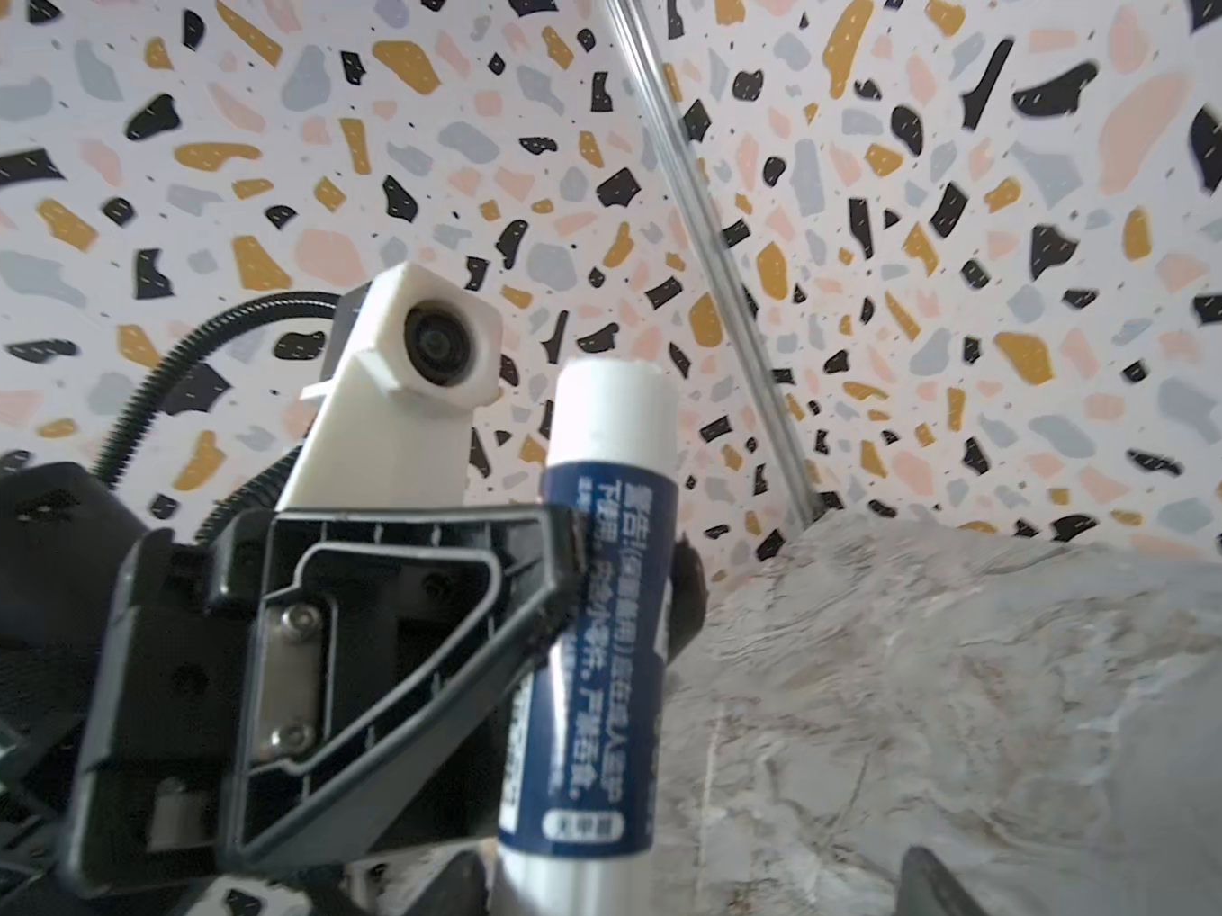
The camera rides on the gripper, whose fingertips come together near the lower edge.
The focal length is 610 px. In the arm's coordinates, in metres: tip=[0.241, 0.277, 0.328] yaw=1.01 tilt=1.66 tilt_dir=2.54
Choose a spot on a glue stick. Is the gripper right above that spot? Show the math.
Glue stick: at (599, 673)
Spot straight below the gripper: (686, 880)
Error right in the image ≈ -0.001 m
Error up in the image ≈ 0.010 m
Image right, in the arm's axes = (cos(yaw), sin(yaw)) = (cos(1.01), sin(1.01)) = (0.532, 0.847)
Image up, in the arm's axes = (-sin(yaw), cos(yaw)) = (-0.847, 0.532)
Move = error right * image right + error up * image up = -0.001 * (0.532, 0.847) + 0.010 * (-0.847, 0.532) = (-0.009, 0.004) m
New position = tip + move = (0.241, 0.277) + (-0.009, 0.004) = (0.232, 0.281) m
Length of the move = sqrt((-0.009)^2 + 0.004^2) = 0.010 m
Lined up (within 0.02 m)? 0.010 < 0.02, so yes
